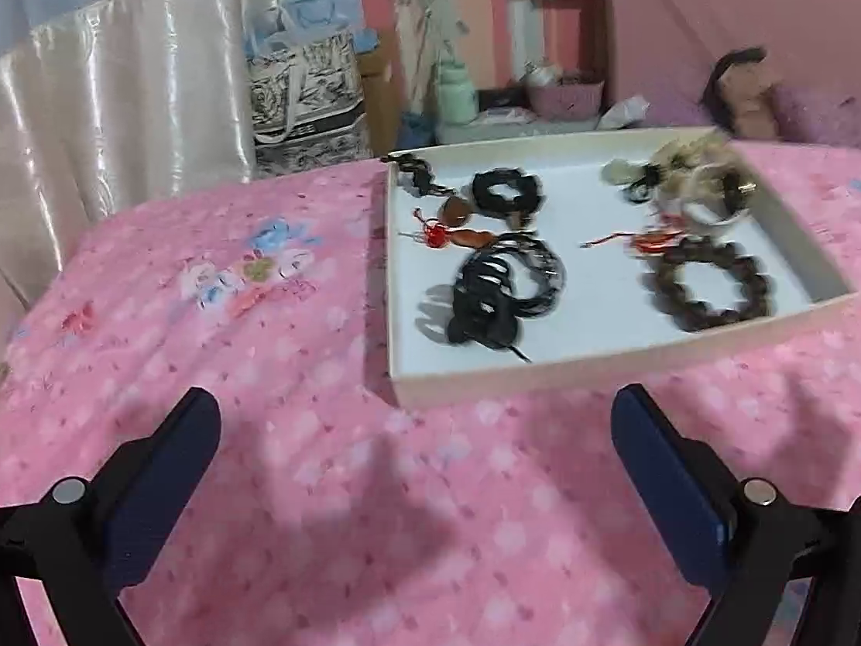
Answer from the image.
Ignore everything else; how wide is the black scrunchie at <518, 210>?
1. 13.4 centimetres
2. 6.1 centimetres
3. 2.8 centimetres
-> 2
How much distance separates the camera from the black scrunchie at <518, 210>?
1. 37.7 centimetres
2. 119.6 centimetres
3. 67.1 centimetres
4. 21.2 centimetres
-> 1
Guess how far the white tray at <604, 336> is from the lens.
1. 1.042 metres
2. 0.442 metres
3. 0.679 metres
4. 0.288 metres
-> 4
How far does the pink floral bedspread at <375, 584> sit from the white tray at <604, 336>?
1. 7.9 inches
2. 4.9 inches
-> 1
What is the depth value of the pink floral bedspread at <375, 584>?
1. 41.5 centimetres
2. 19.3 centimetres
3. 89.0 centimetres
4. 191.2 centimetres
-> 2
